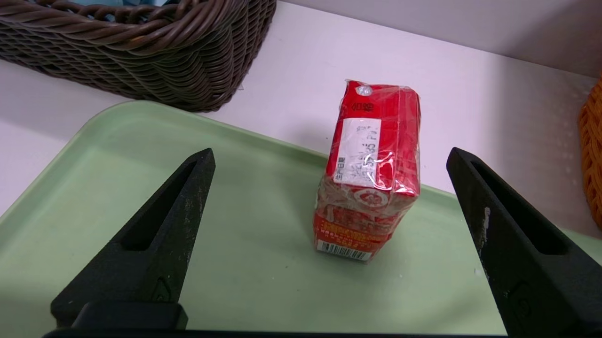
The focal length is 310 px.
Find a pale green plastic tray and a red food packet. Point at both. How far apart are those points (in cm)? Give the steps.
Pale green plastic tray: pixel (266, 285), depth ~ 16.8 cm
Red food packet: pixel (368, 189), depth ~ 9.9 cm
Gap in the image plane ~ 7.1 cm
Depth gap = 16.8 - 9.9 = 6.9 cm
Straight-line distance = sqrt(gap in the image plane**2 + depth gap**2) = sqrt(7.1**2 + 6.9**2) = 9.9 cm
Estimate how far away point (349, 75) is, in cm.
25.6
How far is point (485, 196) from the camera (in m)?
0.09
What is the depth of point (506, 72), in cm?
26.4
